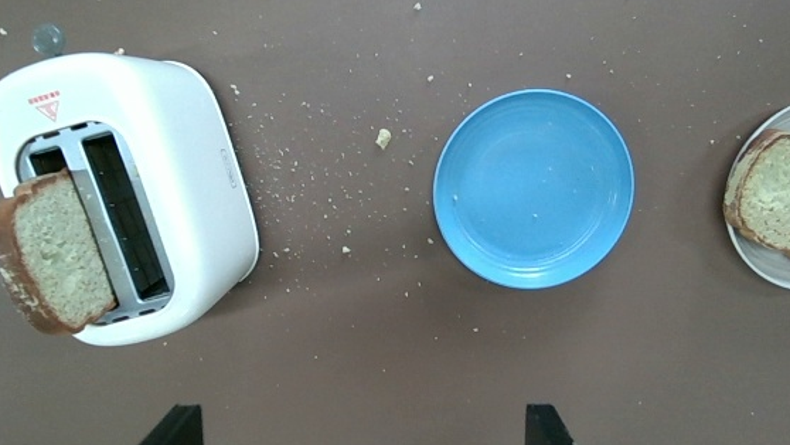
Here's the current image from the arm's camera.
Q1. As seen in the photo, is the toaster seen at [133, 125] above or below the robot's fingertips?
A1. above

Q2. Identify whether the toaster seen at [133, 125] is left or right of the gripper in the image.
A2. left

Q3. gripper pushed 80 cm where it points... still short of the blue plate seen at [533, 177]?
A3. nope

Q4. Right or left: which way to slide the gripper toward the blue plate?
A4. right

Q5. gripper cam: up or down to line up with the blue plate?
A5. up

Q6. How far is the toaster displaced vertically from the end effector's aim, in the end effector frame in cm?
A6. 10.2 up

